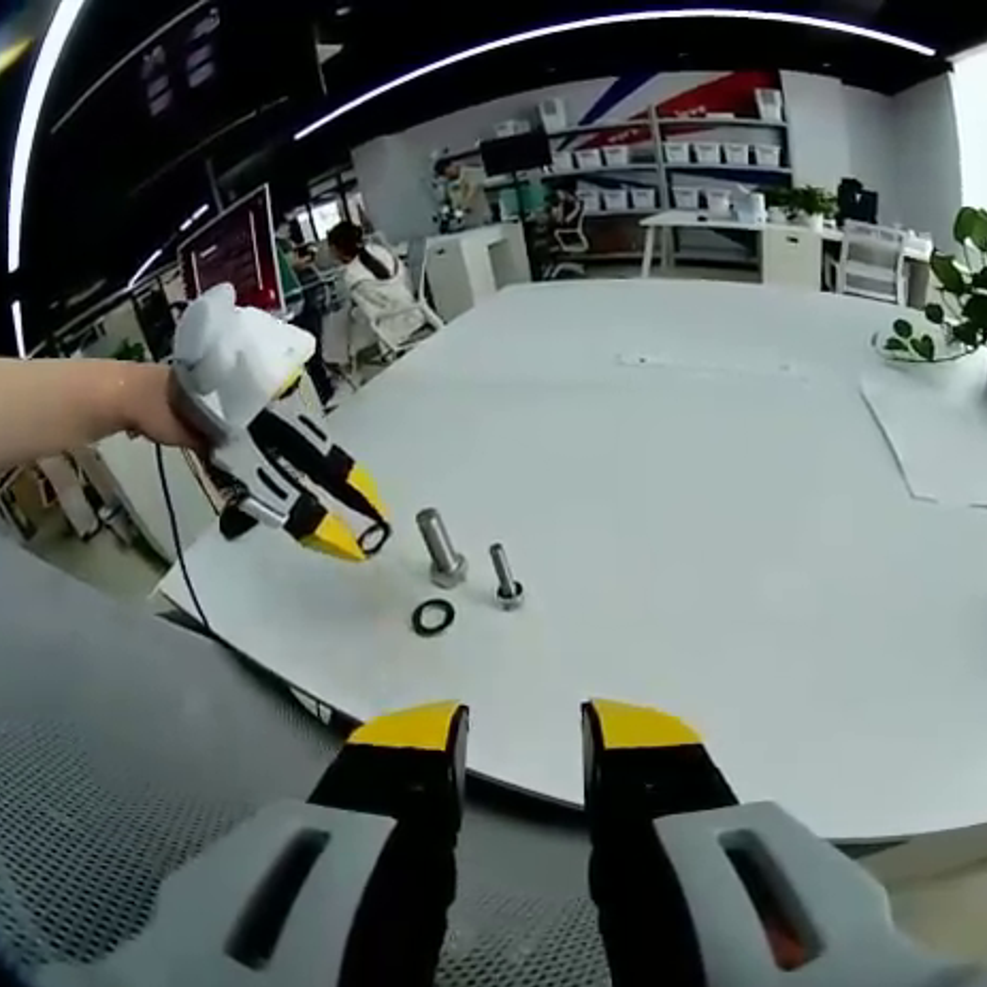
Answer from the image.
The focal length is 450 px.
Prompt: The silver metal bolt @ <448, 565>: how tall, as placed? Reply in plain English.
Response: The silver metal bolt @ <448, 565> rises 0.067 m from the table.

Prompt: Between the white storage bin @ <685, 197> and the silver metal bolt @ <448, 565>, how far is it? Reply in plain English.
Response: Taking depth into account, the silver metal bolt @ <448, 565> and the white storage bin @ <685, 197> are 5.575 m apart.

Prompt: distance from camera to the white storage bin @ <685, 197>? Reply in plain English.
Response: From the lens, the white storage bin @ <685, 197> is about 4.018 m away.

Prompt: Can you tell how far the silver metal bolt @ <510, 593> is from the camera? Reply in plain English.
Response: Relative to the camera, the silver metal bolt @ <510, 593> sits at a depth of 0.335 m.

